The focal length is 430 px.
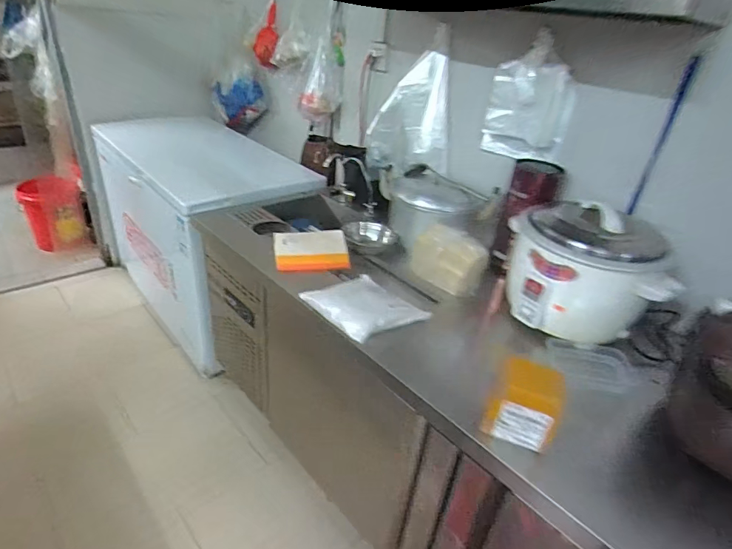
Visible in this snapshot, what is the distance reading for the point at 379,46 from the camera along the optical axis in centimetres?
163.7

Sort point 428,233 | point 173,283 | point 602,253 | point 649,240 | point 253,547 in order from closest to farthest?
point 649,240 → point 602,253 → point 428,233 → point 253,547 → point 173,283

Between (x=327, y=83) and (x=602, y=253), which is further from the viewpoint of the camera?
(x=327, y=83)

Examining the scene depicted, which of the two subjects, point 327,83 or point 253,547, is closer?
point 253,547

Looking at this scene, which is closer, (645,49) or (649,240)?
(649,240)

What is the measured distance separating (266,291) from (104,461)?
90.2cm

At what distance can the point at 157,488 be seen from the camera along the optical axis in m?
1.485

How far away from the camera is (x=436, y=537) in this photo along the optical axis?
3.286 feet

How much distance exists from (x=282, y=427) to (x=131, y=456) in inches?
23.08

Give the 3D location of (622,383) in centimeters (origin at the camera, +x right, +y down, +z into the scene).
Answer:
(55.3, 23.5, 93.8)

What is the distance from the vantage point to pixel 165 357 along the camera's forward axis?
77.86 inches

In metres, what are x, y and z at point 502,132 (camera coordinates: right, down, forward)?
(0.418, -0.436, 1.331)

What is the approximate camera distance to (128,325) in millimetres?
2129

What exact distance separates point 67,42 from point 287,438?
2.213 m

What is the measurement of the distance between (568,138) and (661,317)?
1.844ft

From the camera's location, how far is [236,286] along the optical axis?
1.428 metres

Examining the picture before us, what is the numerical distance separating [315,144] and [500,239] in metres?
1.141

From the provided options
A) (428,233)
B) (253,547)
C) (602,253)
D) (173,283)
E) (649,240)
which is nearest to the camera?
(649,240)

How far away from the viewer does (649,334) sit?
44.43 inches

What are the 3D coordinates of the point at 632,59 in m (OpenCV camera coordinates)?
(0.646, -0.521, 1.054)

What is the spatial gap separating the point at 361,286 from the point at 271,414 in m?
0.665

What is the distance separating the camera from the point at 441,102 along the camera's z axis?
1.480 meters

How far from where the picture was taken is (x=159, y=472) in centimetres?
153.4
